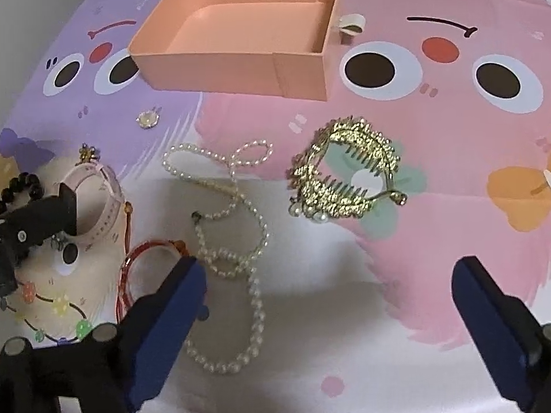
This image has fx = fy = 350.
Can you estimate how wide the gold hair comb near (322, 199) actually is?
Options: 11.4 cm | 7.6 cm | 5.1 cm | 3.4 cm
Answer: 7.6 cm
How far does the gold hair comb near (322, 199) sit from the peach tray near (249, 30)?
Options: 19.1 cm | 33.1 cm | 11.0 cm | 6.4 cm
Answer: 19.1 cm
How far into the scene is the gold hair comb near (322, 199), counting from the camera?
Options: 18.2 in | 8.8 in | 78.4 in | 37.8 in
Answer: 8.8 in
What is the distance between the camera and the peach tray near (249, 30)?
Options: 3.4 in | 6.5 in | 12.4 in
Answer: 12.4 in
